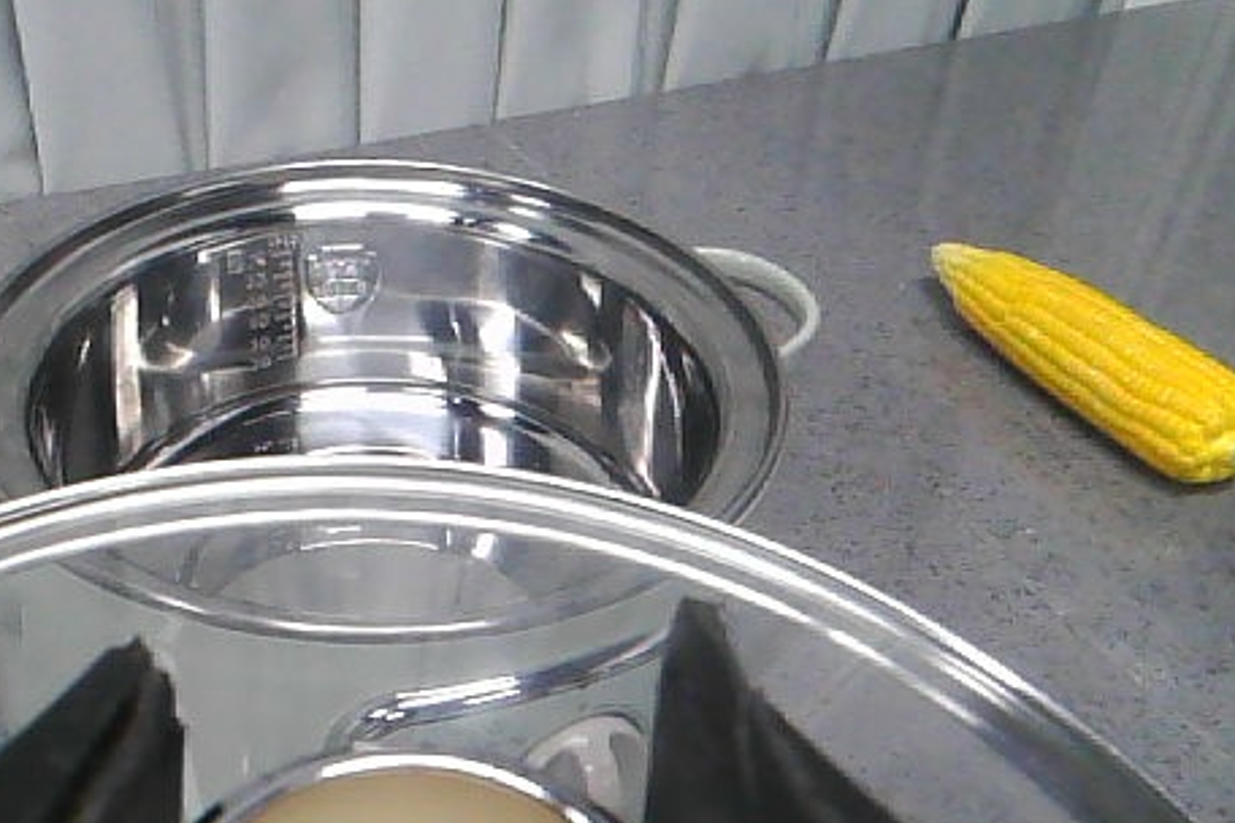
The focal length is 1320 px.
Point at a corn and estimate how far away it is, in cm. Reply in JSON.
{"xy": [1149, 388], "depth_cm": 56.1}
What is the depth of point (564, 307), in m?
0.46
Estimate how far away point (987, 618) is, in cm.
50.0
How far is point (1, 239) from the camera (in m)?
0.69
